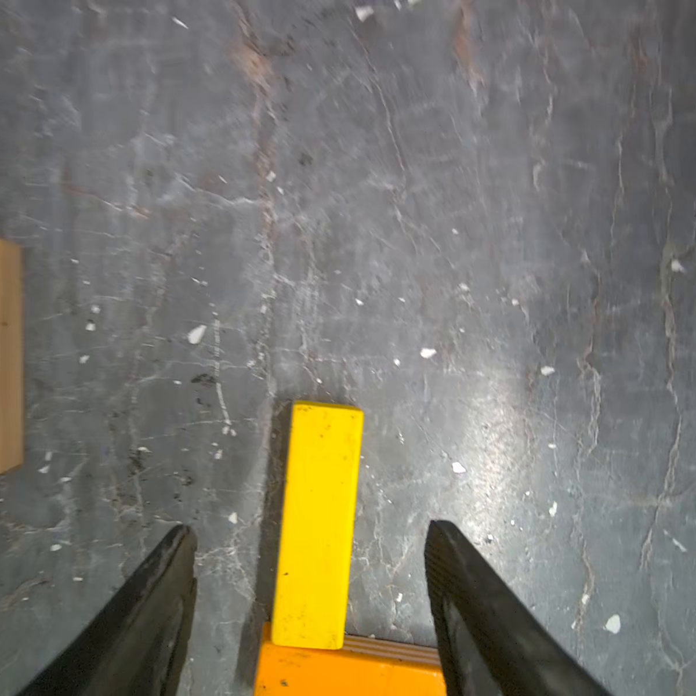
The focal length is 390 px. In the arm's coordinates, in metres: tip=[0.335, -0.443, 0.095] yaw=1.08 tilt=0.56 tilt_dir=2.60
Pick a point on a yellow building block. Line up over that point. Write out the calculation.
Yellow building block: pixel (326, 431)
Where the gripper would land: (306, 480)
Gap right in the picture ~ 0.007 m
Gap up in the picture ~ 0.019 m
Picture right, in the arm's axes = (cos(yaw), sin(yaw)) = (cos(1.08), sin(1.08)) = (0.471, 0.882)
Picture up, in the arm's axes = (-sin(yaw), cos(yaw)) = (-0.882, 0.471)
Move = gap right * picture right + gap up * picture up = 0.007 * (0.471, 0.882) + 0.019 * (-0.882, 0.471) = (-0.013, 0.015) m
Target = tip + move = (0.335, -0.443) + (-0.013, 0.015) = (0.322, -0.428) m
Length of the move = sqrt((-0.013)**2 + 0.015**2) = 0.01985 m
Lined up before moving (within 0.02 m)? 0.01985 < 0.02, so yes
